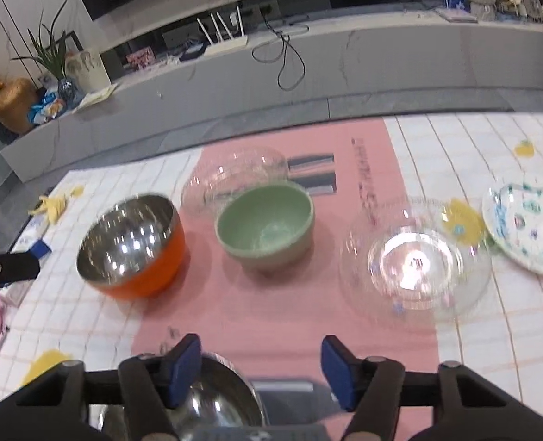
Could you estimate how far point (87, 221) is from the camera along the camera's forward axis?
53.2cm

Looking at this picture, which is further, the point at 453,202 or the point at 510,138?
the point at 510,138

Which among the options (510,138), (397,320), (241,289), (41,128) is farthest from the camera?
(41,128)

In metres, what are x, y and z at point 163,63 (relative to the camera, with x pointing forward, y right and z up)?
(1.572, -0.535, 0.809)

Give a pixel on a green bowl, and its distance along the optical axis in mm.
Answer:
(265, 230), 381 mm

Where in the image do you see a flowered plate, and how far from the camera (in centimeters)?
(539, 230), 29.2 centimeters

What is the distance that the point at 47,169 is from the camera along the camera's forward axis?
189.5cm

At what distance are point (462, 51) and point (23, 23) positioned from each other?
7.472 ft

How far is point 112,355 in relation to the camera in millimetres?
329

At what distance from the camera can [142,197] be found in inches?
15.31

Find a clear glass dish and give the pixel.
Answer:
(414, 263)

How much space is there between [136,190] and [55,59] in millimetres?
1597

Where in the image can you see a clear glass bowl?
(235, 175)

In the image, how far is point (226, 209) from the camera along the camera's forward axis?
36.5 centimetres

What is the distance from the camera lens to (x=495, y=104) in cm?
118.6

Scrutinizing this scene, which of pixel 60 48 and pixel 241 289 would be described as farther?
pixel 60 48

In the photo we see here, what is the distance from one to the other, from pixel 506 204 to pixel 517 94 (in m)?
1.35

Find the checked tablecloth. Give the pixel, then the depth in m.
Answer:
(522, 341), 0.228 m

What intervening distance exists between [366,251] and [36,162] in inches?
88.46

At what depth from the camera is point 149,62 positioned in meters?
1.65

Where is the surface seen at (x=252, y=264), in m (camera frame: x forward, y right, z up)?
(0.330, -0.018, -0.042)

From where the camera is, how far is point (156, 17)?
4.837ft
